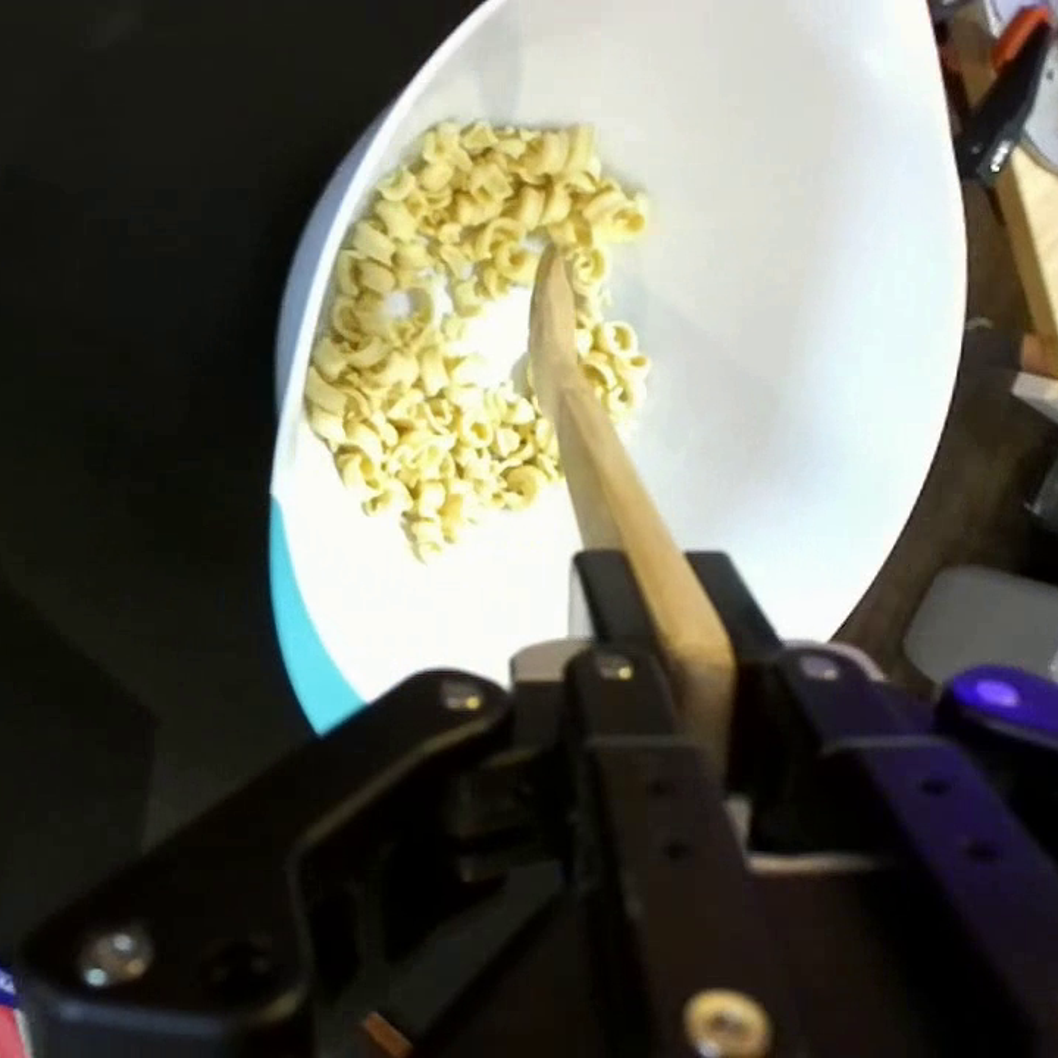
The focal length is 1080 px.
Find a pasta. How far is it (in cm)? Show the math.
Location: (415, 398)
Edge pixels: (332, 462), (618, 183)
Size in pixels = sqrt((618 - 332)^2 + (462 - 183)^2) = 400 px
True size ≈ 17.5 cm
Depth = focal length * true size / size in pixels = 1080 * 17.5 / 400 = 47.2 cm
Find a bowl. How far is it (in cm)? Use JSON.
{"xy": [785, 265], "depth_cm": 46.1}
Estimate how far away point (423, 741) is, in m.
0.113
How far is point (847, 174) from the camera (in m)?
0.423
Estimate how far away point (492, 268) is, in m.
0.473
